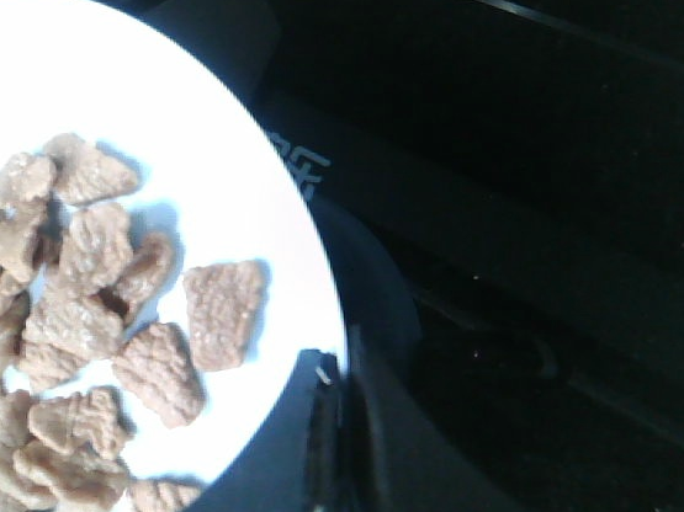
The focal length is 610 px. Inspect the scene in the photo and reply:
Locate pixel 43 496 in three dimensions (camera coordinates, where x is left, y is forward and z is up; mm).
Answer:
(67, 138, -54)

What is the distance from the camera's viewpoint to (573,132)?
177 millimetres

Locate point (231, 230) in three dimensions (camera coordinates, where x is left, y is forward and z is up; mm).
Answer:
(24, 129, 5)

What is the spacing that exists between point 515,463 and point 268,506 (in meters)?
0.116

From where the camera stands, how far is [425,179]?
18.4 cm

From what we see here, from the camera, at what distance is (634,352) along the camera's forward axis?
164 mm

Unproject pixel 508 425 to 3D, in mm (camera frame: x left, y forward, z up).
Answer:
(-45, 168, -46)

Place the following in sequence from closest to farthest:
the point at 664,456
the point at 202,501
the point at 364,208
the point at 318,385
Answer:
the point at 202,501 → the point at 318,385 → the point at 664,456 → the point at 364,208

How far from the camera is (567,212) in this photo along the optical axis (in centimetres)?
17.4

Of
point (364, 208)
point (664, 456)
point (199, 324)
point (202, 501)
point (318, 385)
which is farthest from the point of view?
point (364, 208)

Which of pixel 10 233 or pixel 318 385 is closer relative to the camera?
pixel 318 385

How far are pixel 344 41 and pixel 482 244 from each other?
0.081 m

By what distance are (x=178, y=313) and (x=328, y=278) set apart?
4.1cm

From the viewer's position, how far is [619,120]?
0.175m

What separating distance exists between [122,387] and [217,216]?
0.045 metres

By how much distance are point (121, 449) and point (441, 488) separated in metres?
0.093

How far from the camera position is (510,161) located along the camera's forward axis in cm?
17.9

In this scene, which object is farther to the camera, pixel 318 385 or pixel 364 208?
pixel 364 208

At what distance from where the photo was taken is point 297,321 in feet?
0.406

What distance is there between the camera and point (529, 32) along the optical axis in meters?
0.184

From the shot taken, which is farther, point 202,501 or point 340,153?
point 340,153

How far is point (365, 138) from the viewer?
191mm
